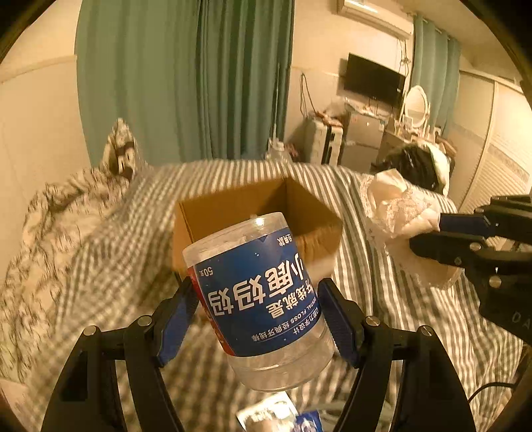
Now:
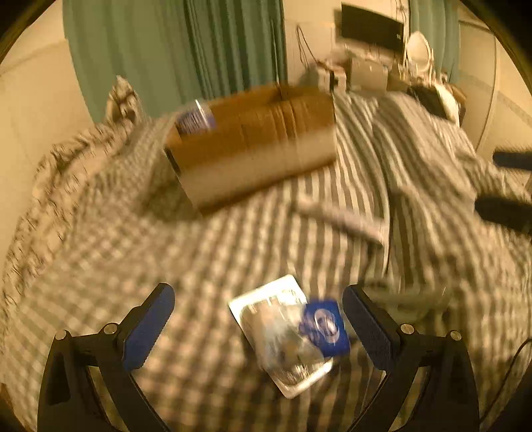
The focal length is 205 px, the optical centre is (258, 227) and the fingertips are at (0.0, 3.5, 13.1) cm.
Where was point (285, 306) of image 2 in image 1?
[280, 419]
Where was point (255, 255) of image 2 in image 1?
[256, 378]
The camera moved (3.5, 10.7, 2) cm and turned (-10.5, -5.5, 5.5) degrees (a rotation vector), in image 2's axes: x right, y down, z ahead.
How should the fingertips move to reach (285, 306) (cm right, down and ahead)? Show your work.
Match in image 1: (280, 419)
Lens distortion: too large to triangulate
Estimated depth ≈ 14.8 cm
Right of the camera ≈ 2.1 cm
Down from the camera ≈ 6.1 cm
Offset = (right, down, depth) - fingertips = (2.1, 6.1, 14.8) - (0.0, 3.5, 13.1) = (2.1, 2.6, 1.7) cm
Between the fingers? no
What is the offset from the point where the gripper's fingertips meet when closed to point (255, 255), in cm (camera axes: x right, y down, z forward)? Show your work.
Match in image 1: (256, 378)
Lens distortion: too large to triangulate
Estimated depth ≈ 20.1 cm
Right of the camera = (x - centre x) × depth / focal length = (255 - 258) × 20.1 / 205 = -0.3 cm
Down from the camera = (y - centre y) × depth / focal length = (255 - 227) × 20.1 / 205 = 2.7 cm
Offset = (right, down, depth) - fingertips = (-0.3, 2.7, 20.1) - (0.0, 3.5, 13.1) = (-0.3, -0.8, 7.0) cm
Between the fingers? no
